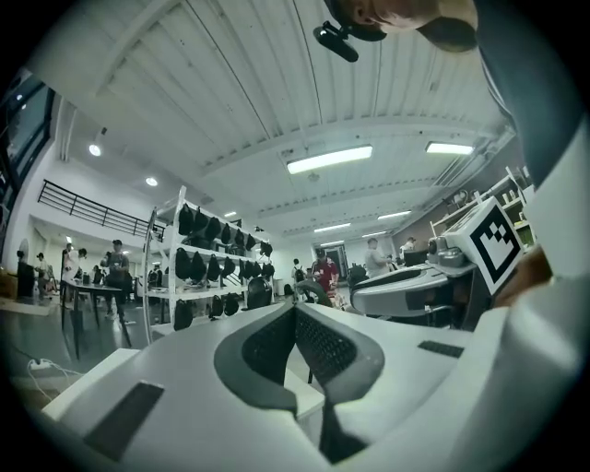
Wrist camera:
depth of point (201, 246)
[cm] I'd say 144.6 cm.
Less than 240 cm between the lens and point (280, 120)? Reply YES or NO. YES
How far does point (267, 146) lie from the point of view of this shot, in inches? Maybe 68.3 in.
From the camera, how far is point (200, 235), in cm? I'd say 142.2 cm.
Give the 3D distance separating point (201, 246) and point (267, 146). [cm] About 157.7 cm, straight-line.
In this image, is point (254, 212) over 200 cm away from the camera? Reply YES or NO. YES
